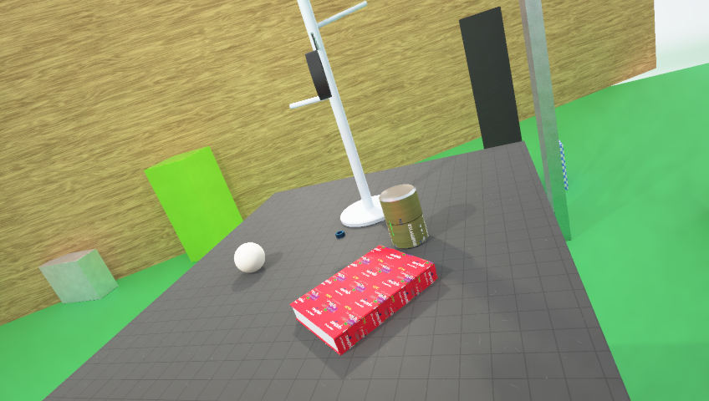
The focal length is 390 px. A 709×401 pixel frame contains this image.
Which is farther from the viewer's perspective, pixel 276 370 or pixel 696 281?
pixel 696 281

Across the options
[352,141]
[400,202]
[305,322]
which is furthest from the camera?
[352,141]

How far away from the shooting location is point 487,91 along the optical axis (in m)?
2.04

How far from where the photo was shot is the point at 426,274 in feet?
2.03

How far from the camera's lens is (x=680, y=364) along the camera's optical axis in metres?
1.23

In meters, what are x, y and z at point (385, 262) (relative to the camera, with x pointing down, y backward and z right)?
(0.108, -0.673, 0.053)

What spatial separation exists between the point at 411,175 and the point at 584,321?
0.73 meters

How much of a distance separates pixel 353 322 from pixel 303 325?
11.9cm

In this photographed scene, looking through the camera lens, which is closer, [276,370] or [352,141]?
[276,370]

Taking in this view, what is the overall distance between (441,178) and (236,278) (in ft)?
1.91

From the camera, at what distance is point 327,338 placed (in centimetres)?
56.2

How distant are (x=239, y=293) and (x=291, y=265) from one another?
12.1 centimetres

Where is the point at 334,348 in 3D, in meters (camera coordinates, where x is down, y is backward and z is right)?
(0.212, -0.555, -0.029)

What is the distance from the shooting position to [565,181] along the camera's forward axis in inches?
97.55

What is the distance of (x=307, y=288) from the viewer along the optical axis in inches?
28.87

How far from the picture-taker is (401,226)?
2.404 ft

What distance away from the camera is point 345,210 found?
3.299ft
